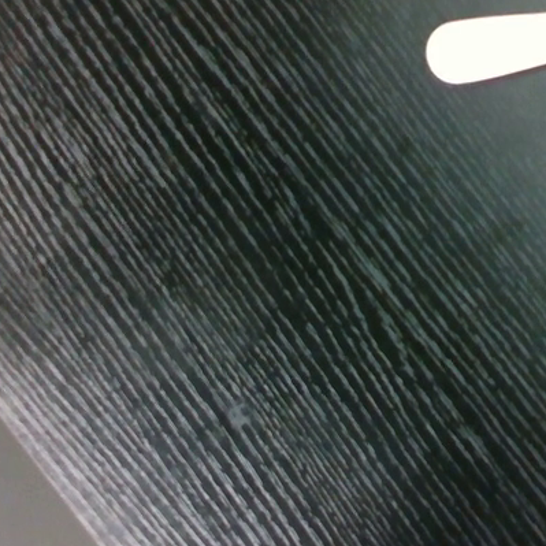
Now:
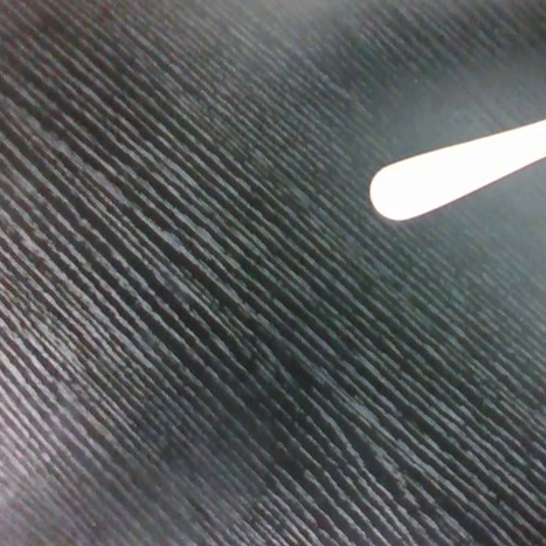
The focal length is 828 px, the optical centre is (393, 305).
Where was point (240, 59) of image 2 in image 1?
out of view
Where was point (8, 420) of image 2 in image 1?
[7, 213]
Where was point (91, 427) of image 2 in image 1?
[92, 237]
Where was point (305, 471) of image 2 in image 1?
[308, 324]
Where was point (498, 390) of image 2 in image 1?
[518, 280]
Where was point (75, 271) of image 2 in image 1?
[100, 70]
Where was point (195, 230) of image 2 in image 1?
[232, 51]
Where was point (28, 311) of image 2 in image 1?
[43, 103]
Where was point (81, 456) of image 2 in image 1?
[79, 264]
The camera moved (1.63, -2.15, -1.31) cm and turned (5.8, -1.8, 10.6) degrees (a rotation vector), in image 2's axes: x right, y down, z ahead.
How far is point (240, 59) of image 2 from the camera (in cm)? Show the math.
Match in image 1: out of view, so can't triangulate
Estimated depth ≈ 34.7 cm
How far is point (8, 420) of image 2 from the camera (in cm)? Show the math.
Match in image 1: (7, 213)
Lens distortion: small
Without the rotation = (7, 213) rotated by (-5.8, 1.8, -10.6) degrees = (36, 366)
Shift in y = 366 − 420 = -54 px
Pixels from centre = 366 − 305 = 61 px
Depth = (focal length × move down − pixels from centre × move ahead) / shift = (828 × (-2.15) − 61 × (-1.31)) / (-54) = (-1780.2 − (-79.91)) / (-54) = -1700.29 / (-54) = 31.5 cm
